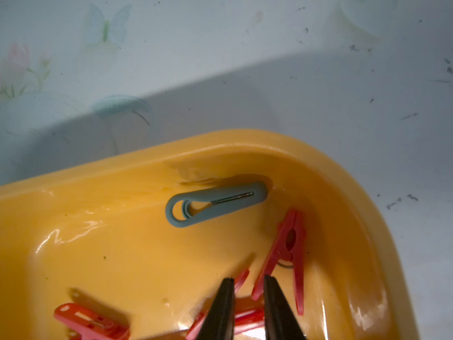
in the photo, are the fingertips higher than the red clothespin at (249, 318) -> yes
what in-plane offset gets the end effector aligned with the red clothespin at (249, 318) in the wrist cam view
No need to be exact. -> right by 0 in, down by 2 in
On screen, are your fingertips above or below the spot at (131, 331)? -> above
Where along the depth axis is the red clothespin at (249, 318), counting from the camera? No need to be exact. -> 5 in
